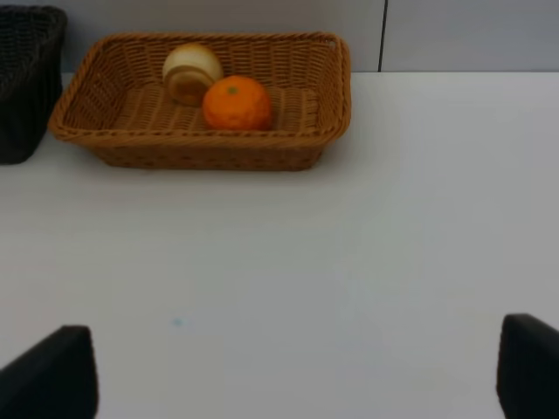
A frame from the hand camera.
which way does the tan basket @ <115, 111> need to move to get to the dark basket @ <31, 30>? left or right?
left

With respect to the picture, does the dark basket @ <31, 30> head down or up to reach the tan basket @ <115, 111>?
down

